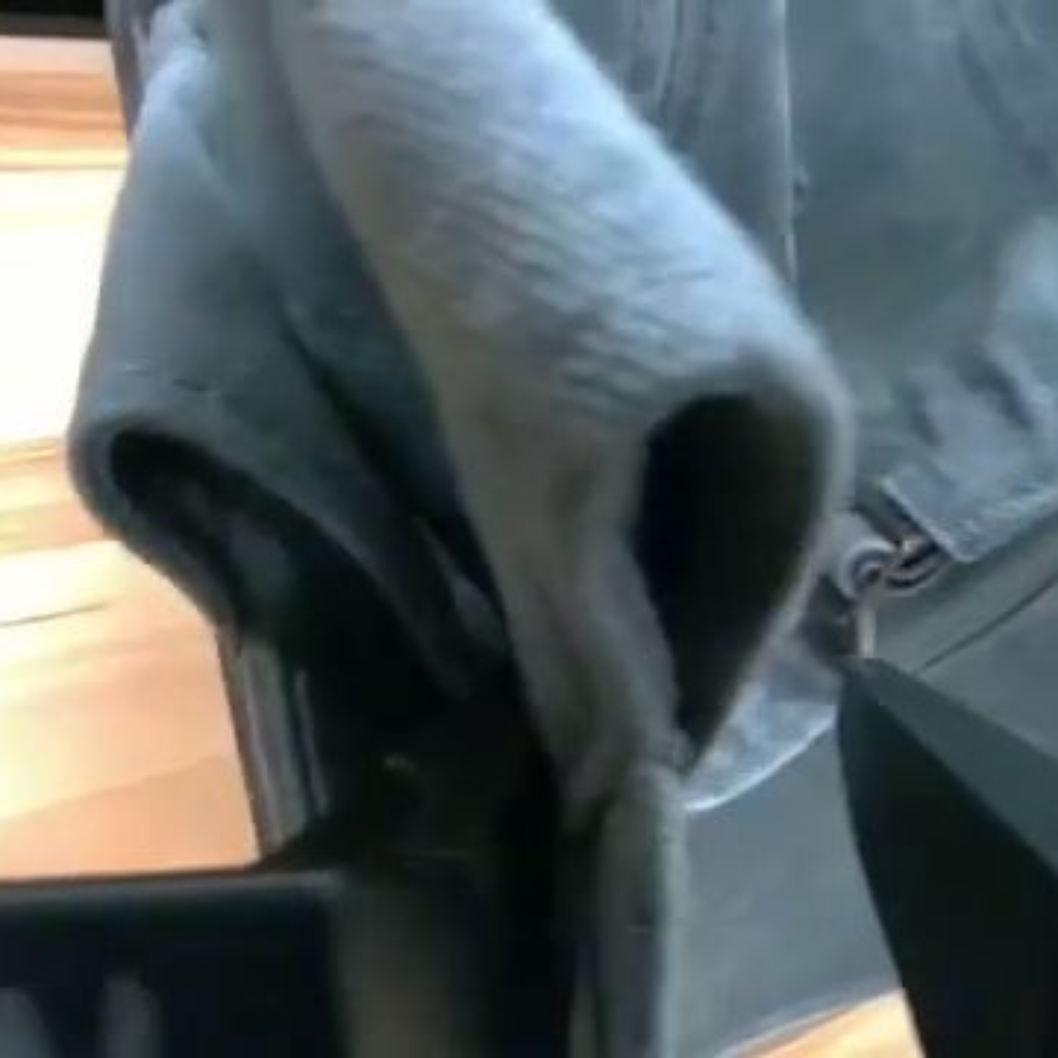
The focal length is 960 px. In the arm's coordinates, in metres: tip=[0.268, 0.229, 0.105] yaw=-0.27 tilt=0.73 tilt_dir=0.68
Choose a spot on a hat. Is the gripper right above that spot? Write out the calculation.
Hat: pixel (615, 559)
Where the gripper would land: (473, 728)
Error right in the image ≈ -0.030 m, ignoring height (the point only appears right of the landing spot because of the viewpoint)
Error up in the image ≈ 0.008 m
Image right, in the arm's axes = (cos(yaw), sin(yaw)) = (cos(-0.27), sin(-0.27)) = (0.964, -0.267)
Image up, in the arm's axes = (-sin(yaw), cos(yaw)) = (0.267, 0.964)
Move = error right × image right + error up × image up = -0.030 × (0.964, -0.267) + 0.008 × (0.267, 0.964) = (-0.027, 0.016) m
Target = tip + move = (0.268, 0.229) + (-0.027, 0.016) = (0.241, 0.245) m
Distance to move = √((-0.027)² + 0.016²) = 0.031 m
Lined up (within 0.02 m)? 0.031 ≥ 0.02, so no
